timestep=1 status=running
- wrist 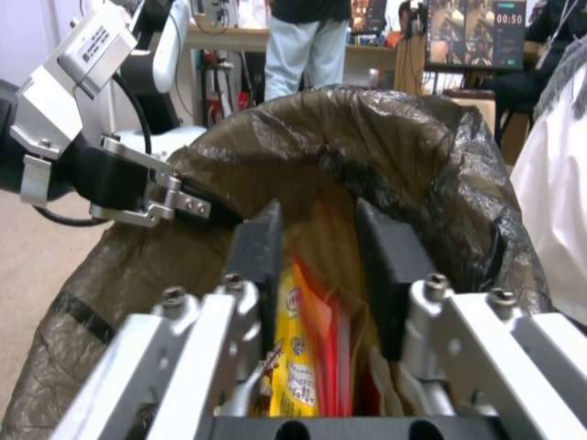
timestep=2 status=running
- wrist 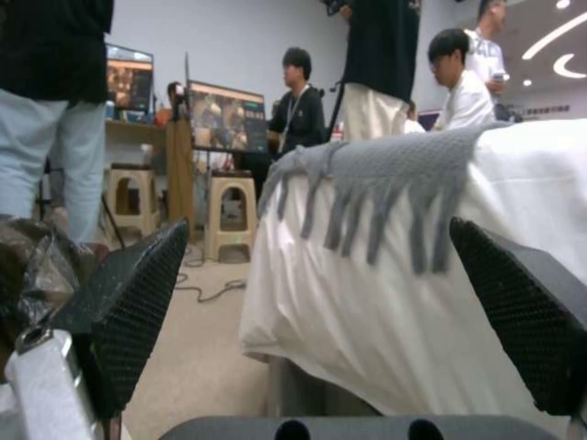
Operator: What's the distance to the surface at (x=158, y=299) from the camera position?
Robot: 0.09 meters
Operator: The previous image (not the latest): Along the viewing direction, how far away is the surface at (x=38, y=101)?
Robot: 0.19 meters
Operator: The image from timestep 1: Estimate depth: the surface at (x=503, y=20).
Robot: 1.56 meters
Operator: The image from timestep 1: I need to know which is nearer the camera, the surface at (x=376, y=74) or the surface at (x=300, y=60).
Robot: the surface at (x=300, y=60)
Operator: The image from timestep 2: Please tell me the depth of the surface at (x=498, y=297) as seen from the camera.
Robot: 0.09 meters
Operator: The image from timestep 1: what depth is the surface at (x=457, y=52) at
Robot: 1.59 meters
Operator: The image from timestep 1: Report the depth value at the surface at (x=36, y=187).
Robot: 0.19 meters
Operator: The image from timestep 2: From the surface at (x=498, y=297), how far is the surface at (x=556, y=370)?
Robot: 0.02 meters
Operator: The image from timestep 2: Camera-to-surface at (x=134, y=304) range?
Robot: 0.08 meters
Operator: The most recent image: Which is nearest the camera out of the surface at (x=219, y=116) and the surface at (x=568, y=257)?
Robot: the surface at (x=568, y=257)
